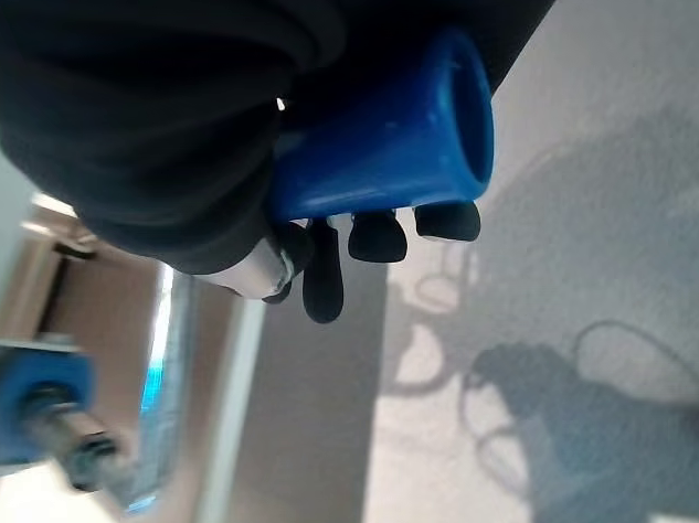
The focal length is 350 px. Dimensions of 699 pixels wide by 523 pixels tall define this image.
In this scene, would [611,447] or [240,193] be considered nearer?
[240,193]

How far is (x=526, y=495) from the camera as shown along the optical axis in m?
0.40

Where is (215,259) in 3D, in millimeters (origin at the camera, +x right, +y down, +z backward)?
(-33, 0, -85)

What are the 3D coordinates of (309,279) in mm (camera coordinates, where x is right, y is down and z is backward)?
(-17, 8, -145)

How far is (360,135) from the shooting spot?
0.281 ft

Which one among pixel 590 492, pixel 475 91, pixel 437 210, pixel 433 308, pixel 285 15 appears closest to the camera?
pixel 285 15

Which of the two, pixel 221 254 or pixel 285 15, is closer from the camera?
pixel 285 15

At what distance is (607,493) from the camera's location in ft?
1.19

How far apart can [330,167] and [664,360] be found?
0.46 meters

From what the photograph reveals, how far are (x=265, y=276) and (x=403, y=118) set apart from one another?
6.4cm

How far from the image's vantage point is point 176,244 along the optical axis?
0.07 metres

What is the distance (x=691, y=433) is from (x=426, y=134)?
1.519 feet

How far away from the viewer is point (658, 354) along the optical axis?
0.38 metres

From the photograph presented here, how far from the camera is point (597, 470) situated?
37.5cm

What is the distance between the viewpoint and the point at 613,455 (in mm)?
373

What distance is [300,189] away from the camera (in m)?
0.10

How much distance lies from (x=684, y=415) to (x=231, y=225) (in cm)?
48.3

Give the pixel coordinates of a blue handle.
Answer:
(383, 157)
